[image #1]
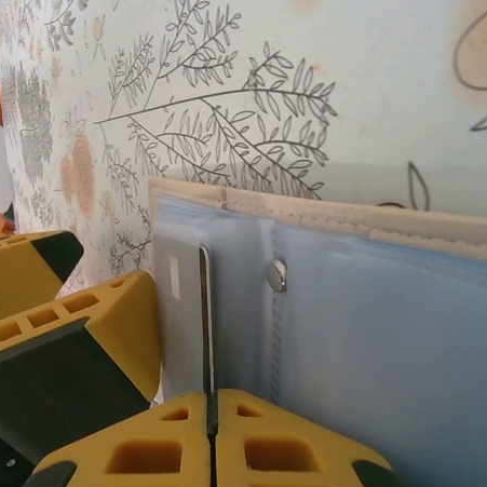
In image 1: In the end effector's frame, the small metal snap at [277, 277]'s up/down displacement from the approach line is 0.026 m up.
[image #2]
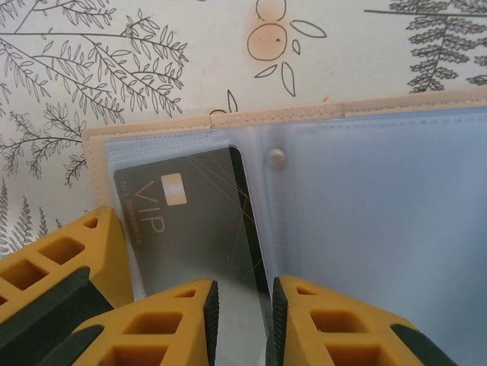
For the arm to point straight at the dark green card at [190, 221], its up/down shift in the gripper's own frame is 0.010 m up.
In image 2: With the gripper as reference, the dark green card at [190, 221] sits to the left.
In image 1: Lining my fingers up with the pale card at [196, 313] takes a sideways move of 0.004 m to the left.
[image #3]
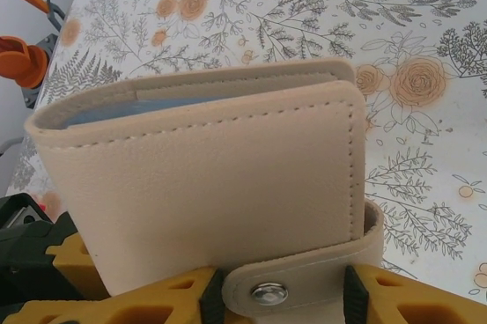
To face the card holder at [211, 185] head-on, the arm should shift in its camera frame up.
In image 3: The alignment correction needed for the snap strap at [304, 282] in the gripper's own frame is 0.005 m to the right and 0.004 m up.
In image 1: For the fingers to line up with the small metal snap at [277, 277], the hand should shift 0.014 m to the right.
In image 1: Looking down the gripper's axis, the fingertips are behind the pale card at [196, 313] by 0.027 m.
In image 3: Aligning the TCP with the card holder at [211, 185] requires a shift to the left.
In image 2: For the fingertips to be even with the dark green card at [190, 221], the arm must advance 0.024 m.
